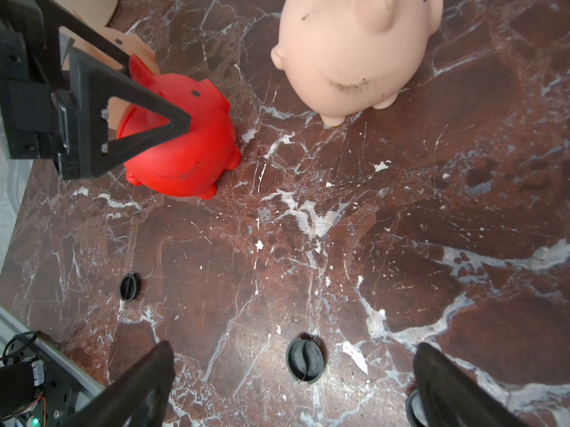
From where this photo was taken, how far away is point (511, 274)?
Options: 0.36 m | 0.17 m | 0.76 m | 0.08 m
0.17 m
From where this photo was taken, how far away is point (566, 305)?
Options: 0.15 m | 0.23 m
0.15 m
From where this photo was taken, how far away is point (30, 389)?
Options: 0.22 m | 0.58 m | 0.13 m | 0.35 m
0.35 m
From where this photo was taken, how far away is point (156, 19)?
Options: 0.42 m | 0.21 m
0.42 m
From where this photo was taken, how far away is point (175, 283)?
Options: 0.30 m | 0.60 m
0.30 m
